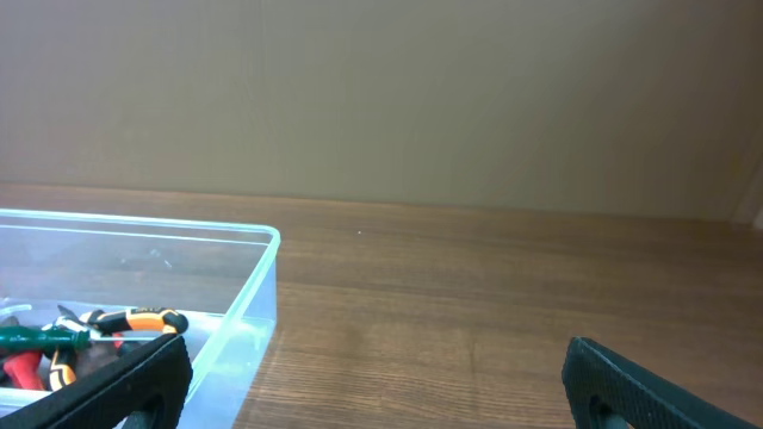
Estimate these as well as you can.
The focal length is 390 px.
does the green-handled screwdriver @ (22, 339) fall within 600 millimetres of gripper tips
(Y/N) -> Y
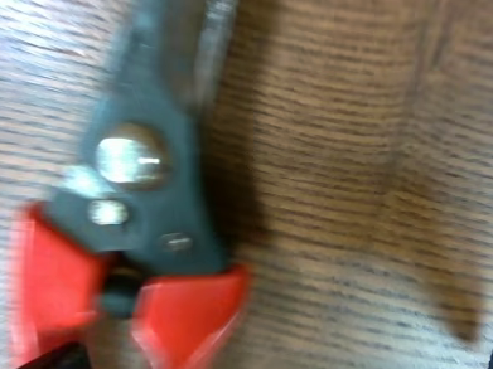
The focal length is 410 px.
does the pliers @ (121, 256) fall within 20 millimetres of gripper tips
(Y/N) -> N
